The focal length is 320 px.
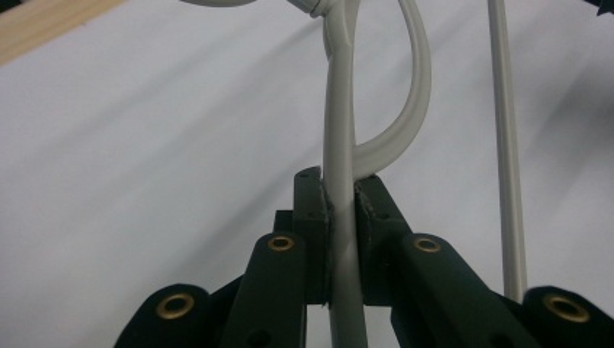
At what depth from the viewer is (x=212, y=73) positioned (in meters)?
0.277

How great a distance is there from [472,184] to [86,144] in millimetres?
299

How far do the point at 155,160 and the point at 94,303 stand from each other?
0.334ft

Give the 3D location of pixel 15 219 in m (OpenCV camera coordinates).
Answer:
(-0.197, 0.031, 0.211)

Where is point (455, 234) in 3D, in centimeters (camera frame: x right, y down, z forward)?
(10.6, 4.3, 22.4)

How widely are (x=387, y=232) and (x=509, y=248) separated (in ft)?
0.636

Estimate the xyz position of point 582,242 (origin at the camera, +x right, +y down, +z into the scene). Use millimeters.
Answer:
(198, 49, 224)

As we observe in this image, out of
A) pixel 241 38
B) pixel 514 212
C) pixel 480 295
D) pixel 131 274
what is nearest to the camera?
pixel 480 295

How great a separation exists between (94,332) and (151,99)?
0.174 meters

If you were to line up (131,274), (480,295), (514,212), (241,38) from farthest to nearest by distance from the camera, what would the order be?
(241,38) > (514,212) > (131,274) > (480,295)

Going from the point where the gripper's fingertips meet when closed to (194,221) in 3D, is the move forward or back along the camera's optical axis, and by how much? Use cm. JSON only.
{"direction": "forward", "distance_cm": 10.4}

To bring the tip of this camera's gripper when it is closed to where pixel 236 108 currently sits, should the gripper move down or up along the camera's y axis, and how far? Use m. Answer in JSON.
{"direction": "up", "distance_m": 0.063}

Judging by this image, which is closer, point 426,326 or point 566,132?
point 426,326

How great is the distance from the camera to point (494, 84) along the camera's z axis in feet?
0.943

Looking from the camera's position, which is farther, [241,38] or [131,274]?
[241,38]

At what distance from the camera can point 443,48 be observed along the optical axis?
304 mm

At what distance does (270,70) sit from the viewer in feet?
0.924

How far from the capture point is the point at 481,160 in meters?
0.252

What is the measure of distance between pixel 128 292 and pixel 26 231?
0.084 meters

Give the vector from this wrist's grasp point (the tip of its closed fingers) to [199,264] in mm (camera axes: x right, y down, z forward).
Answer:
(-80, 51, 91)

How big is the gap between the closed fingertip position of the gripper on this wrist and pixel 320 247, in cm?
3.7

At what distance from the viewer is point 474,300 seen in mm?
54

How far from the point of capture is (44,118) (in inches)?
9.73

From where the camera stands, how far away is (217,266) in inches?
8.08

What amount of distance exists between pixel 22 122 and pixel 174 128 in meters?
0.118

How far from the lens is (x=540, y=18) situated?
12.83 inches

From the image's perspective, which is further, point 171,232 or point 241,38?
point 241,38
